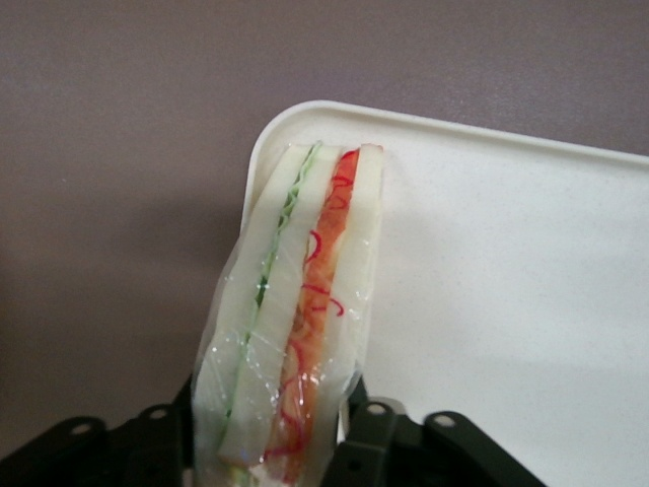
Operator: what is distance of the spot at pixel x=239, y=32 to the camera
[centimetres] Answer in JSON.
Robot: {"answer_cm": 19.5}
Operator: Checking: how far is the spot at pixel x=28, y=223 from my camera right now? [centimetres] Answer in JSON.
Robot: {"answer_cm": 22.3}
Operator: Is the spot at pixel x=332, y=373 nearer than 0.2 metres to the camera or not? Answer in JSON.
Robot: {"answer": true}
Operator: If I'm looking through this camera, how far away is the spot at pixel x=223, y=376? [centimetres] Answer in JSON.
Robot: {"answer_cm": 11.9}
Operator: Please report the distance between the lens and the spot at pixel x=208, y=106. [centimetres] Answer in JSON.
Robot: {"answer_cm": 20.2}
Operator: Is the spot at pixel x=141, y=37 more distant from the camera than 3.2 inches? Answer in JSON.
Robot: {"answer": true}
